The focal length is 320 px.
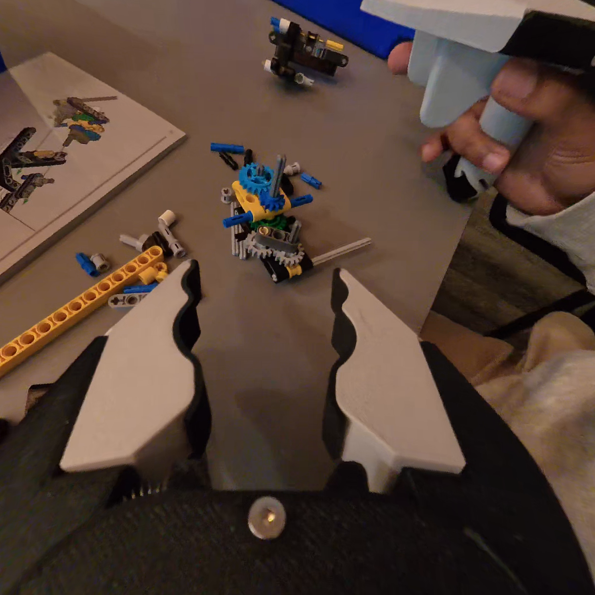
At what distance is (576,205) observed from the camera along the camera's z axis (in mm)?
207

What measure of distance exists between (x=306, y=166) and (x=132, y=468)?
228mm

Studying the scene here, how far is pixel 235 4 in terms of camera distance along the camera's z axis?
322 millimetres

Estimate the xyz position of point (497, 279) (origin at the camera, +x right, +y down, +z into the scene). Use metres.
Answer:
(0.712, -0.063, 1.226)

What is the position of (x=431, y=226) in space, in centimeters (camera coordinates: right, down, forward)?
(9.6, -5.2, 24.5)

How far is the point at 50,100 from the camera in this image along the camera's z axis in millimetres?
207

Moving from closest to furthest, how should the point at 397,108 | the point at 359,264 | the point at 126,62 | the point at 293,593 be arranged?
the point at 293,593 → the point at 359,264 → the point at 126,62 → the point at 397,108

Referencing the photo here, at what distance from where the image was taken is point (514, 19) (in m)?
0.14

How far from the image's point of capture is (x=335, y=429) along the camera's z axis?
77mm

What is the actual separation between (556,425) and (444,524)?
15.7 centimetres

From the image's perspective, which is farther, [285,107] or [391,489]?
[285,107]

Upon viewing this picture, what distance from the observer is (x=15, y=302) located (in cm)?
15.0

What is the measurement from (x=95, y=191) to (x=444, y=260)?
23.1 centimetres

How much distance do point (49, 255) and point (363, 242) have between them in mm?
181

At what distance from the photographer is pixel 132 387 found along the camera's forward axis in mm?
73

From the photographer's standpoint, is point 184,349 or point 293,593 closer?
point 293,593

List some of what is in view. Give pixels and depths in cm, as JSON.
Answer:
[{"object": "long yellow beam", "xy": [63, 316], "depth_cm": 14.9}, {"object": "open instruction booklet", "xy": [26, 164], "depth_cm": 18.1}, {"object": "grey table", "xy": [146, 40], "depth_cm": 26.4}, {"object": "black sub-assembly", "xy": [304, 51], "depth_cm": 27.8}]

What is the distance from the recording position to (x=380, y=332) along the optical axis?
0.10 meters
